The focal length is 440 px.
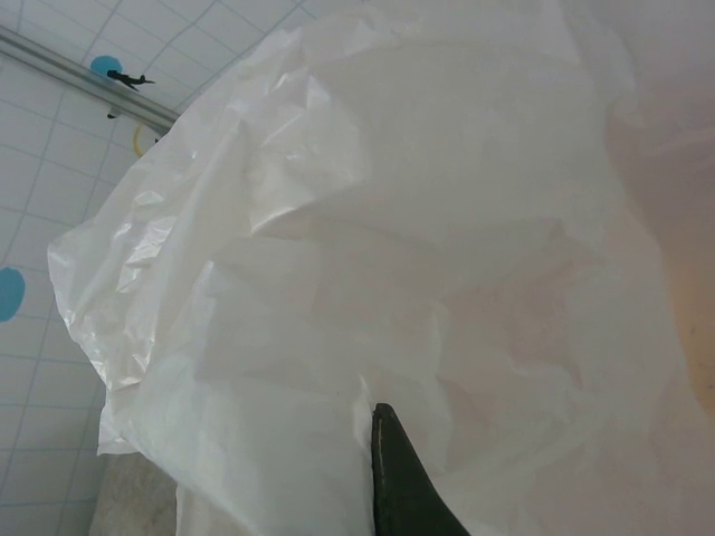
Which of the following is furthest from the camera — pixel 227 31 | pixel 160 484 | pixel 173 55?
pixel 173 55

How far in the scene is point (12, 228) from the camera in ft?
2.17

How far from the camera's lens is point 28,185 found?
67.8 cm

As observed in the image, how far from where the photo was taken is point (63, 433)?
68.5 cm

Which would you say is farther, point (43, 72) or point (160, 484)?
point (43, 72)

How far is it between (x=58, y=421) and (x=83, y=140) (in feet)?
1.52

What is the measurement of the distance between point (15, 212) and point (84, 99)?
8.81 inches

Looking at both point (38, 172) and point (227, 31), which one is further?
point (38, 172)

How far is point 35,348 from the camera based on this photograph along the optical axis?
66.9cm

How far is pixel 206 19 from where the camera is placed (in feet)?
1.89

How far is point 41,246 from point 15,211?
0.06m

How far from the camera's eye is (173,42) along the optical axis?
63.1cm

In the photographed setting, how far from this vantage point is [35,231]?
0.68m

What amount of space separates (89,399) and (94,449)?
0.08 m

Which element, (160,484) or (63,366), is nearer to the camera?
(160,484)

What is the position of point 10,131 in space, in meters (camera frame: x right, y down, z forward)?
(-0.542, -0.212, 0.667)

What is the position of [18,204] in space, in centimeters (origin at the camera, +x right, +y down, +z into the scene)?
(-53.1, -9.9, 66.8)

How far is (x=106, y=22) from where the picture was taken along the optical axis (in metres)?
0.61

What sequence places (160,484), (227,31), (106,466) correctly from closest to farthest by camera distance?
(160,484), (227,31), (106,466)

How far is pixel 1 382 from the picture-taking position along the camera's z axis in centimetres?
64.0

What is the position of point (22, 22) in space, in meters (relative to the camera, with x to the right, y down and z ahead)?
(-0.496, -0.360, 0.634)

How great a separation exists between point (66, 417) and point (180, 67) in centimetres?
58.4

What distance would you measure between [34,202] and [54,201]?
1.06 inches
